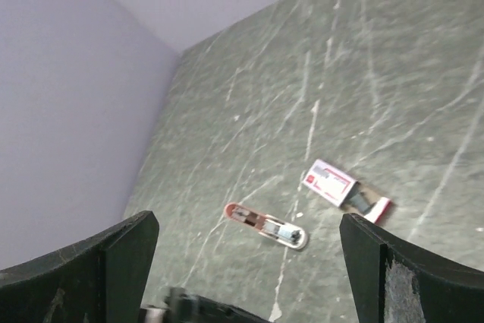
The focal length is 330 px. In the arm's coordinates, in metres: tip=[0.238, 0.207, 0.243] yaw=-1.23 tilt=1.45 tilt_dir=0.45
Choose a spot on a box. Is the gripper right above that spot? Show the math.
Box: pixel (338, 188)
Where the gripper would land: (420, 300)
Offset right in the image: about -0.058 m
Offset up in the image: about 0.133 m
Image right, in the arm's axes = (cos(yaw), sin(yaw)) = (cos(-1.23), sin(-1.23)) = (0.334, -0.942)
Image up, in the arm's axes = (-sin(yaw), cos(yaw)) = (0.942, 0.334)
Move = offset right * image right + offset up * image up = -0.058 * (0.334, -0.942) + 0.133 * (0.942, 0.334) = (0.106, 0.099) m
New position = tip + move = (0.238, 0.207) + (0.106, 0.099) = (0.344, 0.306) m
Distance to move = sqrt(0.106^2 + 0.099^2) = 0.145 m
Lined up (within 0.02 m)? 0.145 >= 0.02, so no
